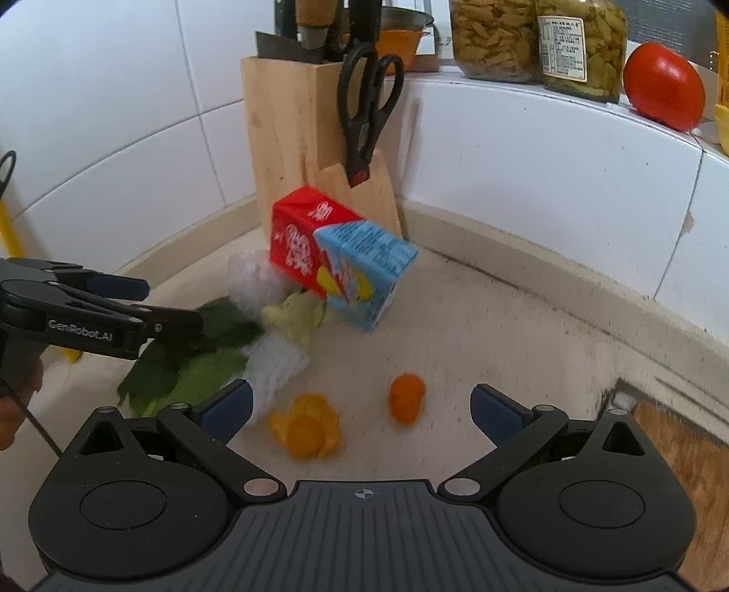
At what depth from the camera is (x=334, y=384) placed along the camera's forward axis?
0.221 meters

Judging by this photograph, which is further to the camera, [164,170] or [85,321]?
[164,170]

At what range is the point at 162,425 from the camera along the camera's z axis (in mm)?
75

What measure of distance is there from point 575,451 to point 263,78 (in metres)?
0.300

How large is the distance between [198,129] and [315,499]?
403 mm

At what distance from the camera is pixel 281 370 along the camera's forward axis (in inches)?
8.56

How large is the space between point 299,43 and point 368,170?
120 mm

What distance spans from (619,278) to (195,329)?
1.044ft

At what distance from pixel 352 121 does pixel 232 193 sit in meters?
0.230

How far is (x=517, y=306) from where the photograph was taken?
0.254 meters

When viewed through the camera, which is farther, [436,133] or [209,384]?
[436,133]

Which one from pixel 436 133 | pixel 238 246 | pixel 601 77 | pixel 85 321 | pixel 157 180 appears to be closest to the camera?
pixel 85 321

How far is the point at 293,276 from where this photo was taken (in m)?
0.264

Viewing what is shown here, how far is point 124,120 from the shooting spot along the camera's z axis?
0.819 ft

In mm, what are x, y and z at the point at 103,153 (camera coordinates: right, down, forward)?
(-277, -168, 250)

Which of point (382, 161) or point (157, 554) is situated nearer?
point (157, 554)

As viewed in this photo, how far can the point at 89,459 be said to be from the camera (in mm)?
53

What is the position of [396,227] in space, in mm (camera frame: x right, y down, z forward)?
(27, -79, 308)

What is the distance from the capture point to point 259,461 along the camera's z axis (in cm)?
18.2

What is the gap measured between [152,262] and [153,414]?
0.219 metres

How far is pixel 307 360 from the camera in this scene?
23.2 cm

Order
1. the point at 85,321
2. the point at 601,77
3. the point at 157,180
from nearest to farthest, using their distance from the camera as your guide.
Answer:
the point at 85,321 < the point at 601,77 < the point at 157,180

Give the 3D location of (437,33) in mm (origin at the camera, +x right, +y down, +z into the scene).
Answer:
(82, -324, 291)
